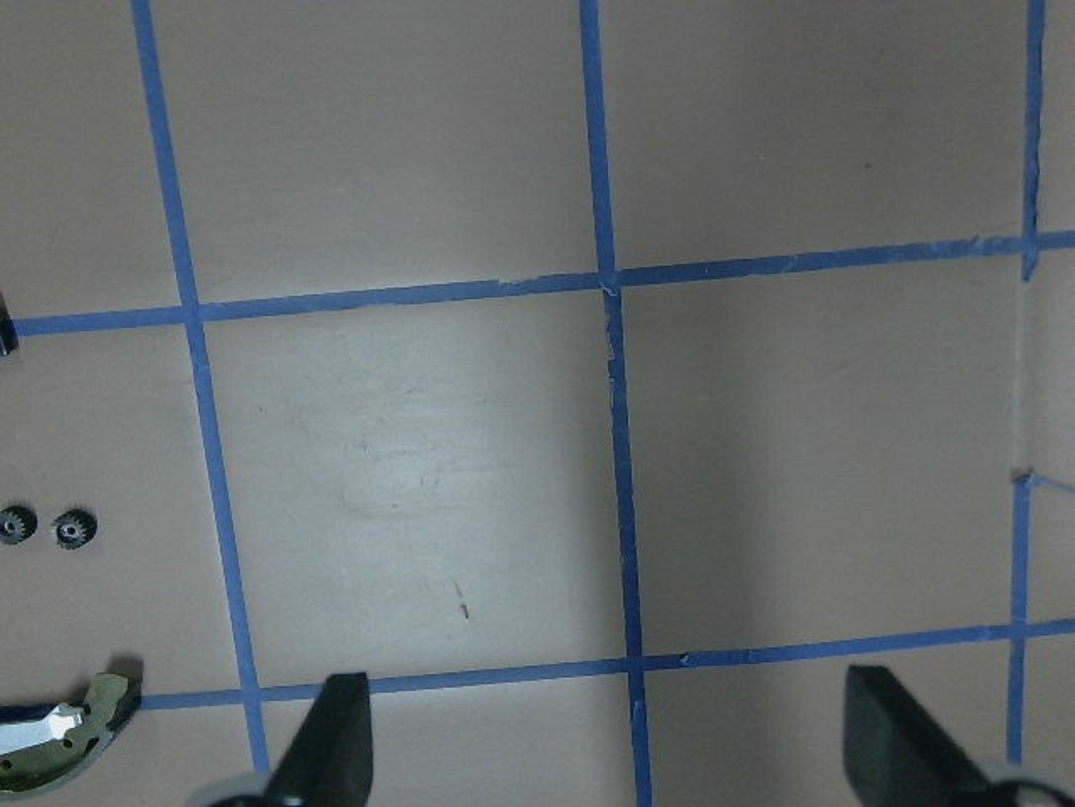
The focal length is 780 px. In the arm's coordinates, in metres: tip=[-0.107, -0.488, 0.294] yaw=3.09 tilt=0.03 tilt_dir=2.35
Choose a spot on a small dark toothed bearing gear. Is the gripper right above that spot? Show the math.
Small dark toothed bearing gear: at (76, 528)
Where the gripper would land: (555, 436)
Error right in the image ~ -0.286 m
Error up in the image ~ -0.048 m
Image right, in the arm's axes = (cos(yaw), sin(yaw)) = (cos(3.09), sin(3.09)) = (-0.999, 0.052)
Image up, in the arm's axes = (-sin(yaw), cos(yaw)) = (-0.052, -0.999)
Move = error right * image right + error up * image up = -0.286 * (-0.999, 0.052) + (-0.048) * (-0.052, -0.999) = (0.288, 0.033) m
Goal = tip + move = (-0.107, -0.488) + (0.288, 0.033) = (0.181, -0.455) m
Distance to move = sqrt(0.288**2 + 0.033**2) = 0.290 m
Lined up (within 0.02 m)? 0.290 >= 0.02, so no
